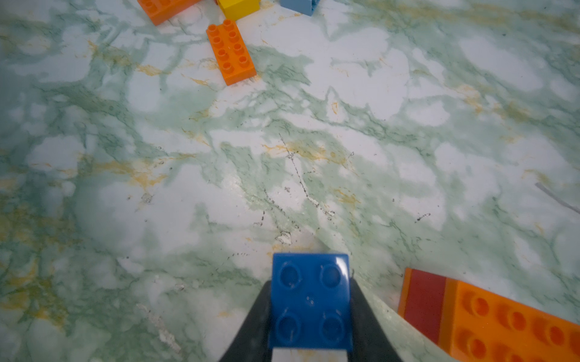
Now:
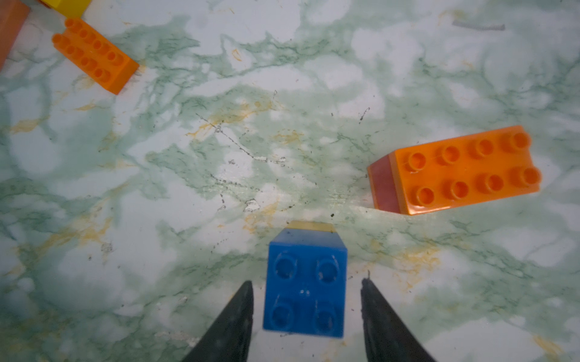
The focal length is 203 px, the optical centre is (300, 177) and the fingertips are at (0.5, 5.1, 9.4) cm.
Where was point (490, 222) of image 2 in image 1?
out of view
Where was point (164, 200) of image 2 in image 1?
[215, 187]
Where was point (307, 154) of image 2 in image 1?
[355, 222]
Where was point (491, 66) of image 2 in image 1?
[562, 243]
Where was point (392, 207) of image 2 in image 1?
[416, 324]
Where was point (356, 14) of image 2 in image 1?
[449, 130]
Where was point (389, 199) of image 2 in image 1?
[417, 314]
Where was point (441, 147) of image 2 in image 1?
[507, 306]
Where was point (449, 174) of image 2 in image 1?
[508, 340]
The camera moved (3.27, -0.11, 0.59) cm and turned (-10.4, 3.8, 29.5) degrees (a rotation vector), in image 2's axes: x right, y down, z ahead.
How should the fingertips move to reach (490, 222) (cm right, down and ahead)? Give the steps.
In image 1: out of view, so can't triangulate
Estimated depth: about 15.4 cm
Right of the camera: about 14.4 cm
Down from the camera: about 3.2 cm
From the fingertips = (right, down, depth) - fingertips = (14.4, 3.2, 15.4) - (0.5, 5.1, 9.4) = (13.9, -1.9, 6.0) cm
Would closing now pinch that exact spot? no
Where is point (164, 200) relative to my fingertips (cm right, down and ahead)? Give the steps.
In image 1: (215, 187)
Lens distortion: small
Without the rotation = (215, 187) rotated by (10.4, -3.8, -29.5) degrees = (207, 196)
Shift in x = 207 - 164 = 43 px
Pixels from centre = 207 - 300 = -93 px
Depth = (focal length * move right - pixels from centre * move ahead) / shift = (203 * 3.27 - (-93) * 0.59) / 43 = (663.81 - (-54.87)) / 43 = 718.68 / 43 = 16.7 cm
Right of the camera = (x - centre x) * depth / focal length = (164 - 300) * 16.7 / 203 = -11.2 cm
Down from the camera = (y - centre y) * depth / focal length = (200 - 177) * 16.7 / 203 = 1.9 cm
From the fingertips = (right, down, depth) - fingertips = (-11.2, 1.9, 16.7) - (0.5, 5.1, 9.4) = (-11.7, -3.2, 7.3) cm
Would closing now pinch that exact spot? no
